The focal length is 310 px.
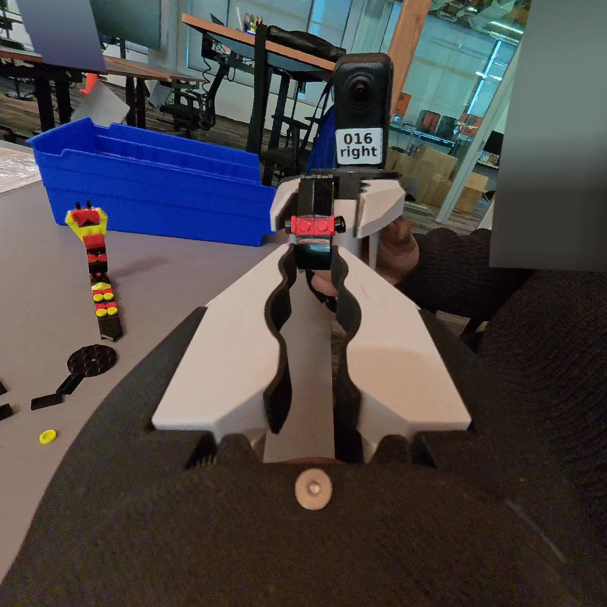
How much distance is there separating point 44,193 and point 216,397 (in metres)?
0.574

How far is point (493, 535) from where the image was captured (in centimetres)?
4.7

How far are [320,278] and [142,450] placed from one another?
0.214m

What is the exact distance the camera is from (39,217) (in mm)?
415

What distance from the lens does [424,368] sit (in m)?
0.076

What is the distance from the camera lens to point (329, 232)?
13.6 cm

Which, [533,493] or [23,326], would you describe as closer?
[533,493]

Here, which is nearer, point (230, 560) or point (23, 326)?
point (230, 560)

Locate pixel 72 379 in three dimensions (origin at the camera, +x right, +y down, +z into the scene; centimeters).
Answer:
(-16.7, 5.4, 24.3)

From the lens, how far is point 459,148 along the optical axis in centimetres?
415.9

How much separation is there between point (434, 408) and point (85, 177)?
0.459m

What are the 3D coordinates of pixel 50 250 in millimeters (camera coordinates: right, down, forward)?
(-285, -62, 366)

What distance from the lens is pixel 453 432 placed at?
64 mm

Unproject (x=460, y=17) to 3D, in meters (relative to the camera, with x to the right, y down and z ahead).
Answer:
(2.515, -4.547, 4.406)

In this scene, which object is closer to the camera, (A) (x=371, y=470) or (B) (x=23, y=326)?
(A) (x=371, y=470)

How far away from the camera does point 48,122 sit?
249.1cm

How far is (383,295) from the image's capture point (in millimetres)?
100

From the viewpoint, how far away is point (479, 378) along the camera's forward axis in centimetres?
7.3

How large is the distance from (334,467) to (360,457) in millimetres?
218

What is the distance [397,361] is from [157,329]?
0.282 m

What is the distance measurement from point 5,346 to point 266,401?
0.290 m
